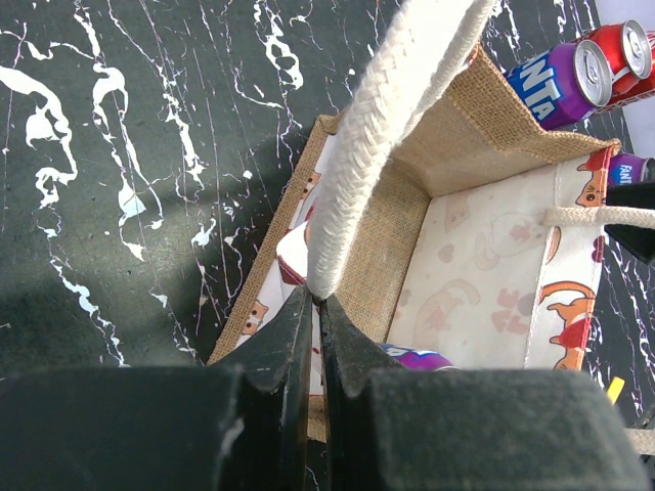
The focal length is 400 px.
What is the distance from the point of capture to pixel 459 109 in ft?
0.70

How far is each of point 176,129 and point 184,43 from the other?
2.42 inches

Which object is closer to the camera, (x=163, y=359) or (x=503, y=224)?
(x=163, y=359)

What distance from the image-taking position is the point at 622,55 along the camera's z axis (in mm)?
346

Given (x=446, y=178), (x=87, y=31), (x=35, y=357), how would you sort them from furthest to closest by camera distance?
(x=446, y=178), (x=87, y=31), (x=35, y=357)

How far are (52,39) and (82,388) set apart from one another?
0.28m

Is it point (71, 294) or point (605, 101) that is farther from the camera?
point (605, 101)

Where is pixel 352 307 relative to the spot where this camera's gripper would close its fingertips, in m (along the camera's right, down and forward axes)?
(0.027, 0.028, 0.168)

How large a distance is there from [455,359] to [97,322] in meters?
0.22

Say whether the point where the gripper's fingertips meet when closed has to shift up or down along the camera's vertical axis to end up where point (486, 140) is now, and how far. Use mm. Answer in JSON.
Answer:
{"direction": "up", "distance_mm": 80}

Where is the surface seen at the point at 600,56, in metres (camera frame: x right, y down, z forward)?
(0.226, -0.155, 0.320)

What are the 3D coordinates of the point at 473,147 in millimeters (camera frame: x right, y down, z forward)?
(90, -59, 236)

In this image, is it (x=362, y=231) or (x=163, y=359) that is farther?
(x=362, y=231)

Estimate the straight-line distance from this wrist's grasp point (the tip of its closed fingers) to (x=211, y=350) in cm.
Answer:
14.0

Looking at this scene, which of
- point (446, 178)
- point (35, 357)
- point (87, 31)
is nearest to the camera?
point (35, 357)

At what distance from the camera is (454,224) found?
0.31 metres

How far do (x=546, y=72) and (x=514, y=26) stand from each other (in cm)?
19.5

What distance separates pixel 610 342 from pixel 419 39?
0.59 metres

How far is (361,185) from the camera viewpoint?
0.08m

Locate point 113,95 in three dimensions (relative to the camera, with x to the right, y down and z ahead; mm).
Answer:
(-127, -94, 244)

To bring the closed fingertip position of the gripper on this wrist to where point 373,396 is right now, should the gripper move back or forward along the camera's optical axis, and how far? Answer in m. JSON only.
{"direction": "back", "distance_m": 0.117}

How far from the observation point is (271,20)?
30.4 centimetres

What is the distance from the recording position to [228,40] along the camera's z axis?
0.28m

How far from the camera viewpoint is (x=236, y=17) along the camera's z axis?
29.0cm

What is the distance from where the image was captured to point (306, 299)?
13.4 cm

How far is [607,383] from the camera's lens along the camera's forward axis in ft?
1.64

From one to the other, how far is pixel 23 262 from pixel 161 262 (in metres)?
0.07
